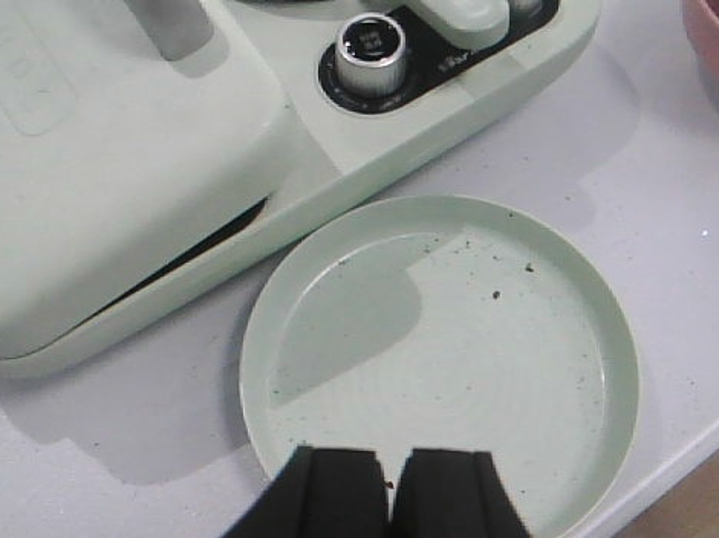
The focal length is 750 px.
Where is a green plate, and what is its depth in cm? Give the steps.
Pixel: (432, 321)
Endpoints: (256, 307), (636, 404)
Apparent size = sqrt((636 - 256)^2 + (404 - 307)^2) = 392 px
True size: about 18.3 cm
Distance from the camera = focal length * true size / apparent size = 750 * 18.3 / 392 = 35.0 cm
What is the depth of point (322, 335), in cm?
36.7
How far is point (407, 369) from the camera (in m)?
0.36
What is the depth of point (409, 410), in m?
0.35
